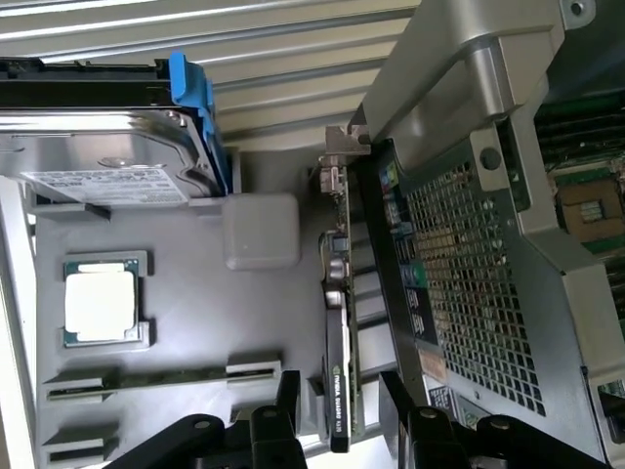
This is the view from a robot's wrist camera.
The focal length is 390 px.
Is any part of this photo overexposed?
Yes, the metal lid of the processor chip on the left is so bright that it looks almost plain white.

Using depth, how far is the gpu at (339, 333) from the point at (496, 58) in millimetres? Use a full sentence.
The 3D distance between the gpu at (339, 333) and the point at (496, 58) comes to 143 mm.

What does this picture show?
It shows a black gripper reaching toward a graphics card standing on edge in a grey tray, with a hard drive and a processor chip to its left and an open metal computer case to its right.

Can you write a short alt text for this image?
A robot gripper above a grey tray of computer parts, next to an open computer case.

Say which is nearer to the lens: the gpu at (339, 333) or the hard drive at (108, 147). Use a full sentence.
Measured from the camera, the closer of the gpu at (339, 333) and the hard drive at (108, 147) is the hard drive.

